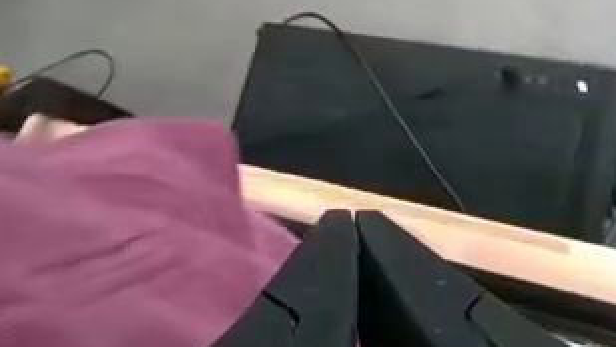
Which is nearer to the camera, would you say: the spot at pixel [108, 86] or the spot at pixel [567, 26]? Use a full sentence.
Between the spot at pixel [567, 26] and the spot at pixel [108, 86], the nearer to the camera turns out to be the spot at pixel [567, 26].
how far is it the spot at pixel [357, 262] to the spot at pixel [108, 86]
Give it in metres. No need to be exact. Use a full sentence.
The distance separating the spot at pixel [357, 262] and the spot at pixel [108, 86] is roughly 1.58 m.
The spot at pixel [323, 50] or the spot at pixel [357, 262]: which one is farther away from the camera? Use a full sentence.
Seen from the camera, of the spot at pixel [323, 50] and the spot at pixel [357, 262] the further one is the spot at pixel [323, 50].
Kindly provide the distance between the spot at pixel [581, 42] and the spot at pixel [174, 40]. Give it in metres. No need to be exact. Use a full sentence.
As the crow flies, the spot at pixel [581, 42] to the spot at pixel [174, 40] is 0.89 m.
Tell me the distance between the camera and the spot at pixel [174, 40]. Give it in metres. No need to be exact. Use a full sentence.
The scene depth at the spot at pixel [174, 40] is 1.52 m.
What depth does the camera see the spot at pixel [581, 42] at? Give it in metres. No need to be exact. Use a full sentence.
The camera sees the spot at pixel [581, 42] at a depth of 1.16 m.
